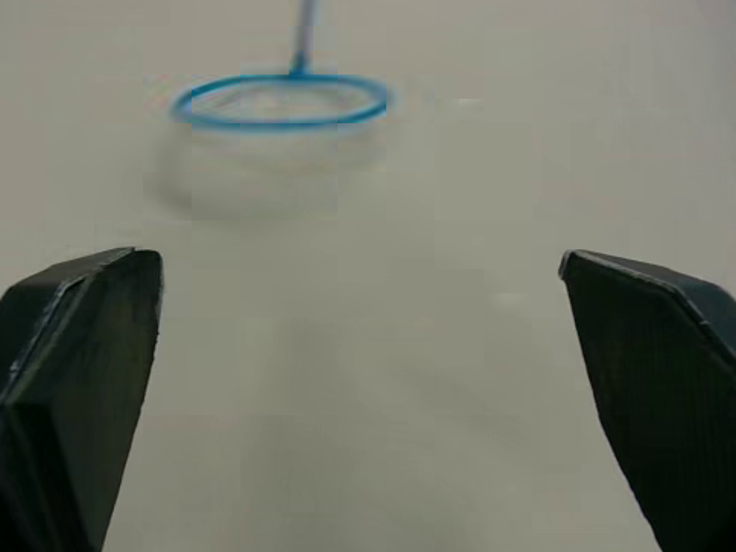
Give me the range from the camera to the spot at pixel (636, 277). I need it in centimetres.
about 8.0 cm
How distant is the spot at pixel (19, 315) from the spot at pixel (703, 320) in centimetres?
about 7.6 cm
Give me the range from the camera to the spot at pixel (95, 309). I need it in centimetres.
about 6.7 cm
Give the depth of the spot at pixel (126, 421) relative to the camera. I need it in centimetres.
about 7.9 cm
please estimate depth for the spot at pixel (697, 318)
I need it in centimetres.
about 6.9 cm
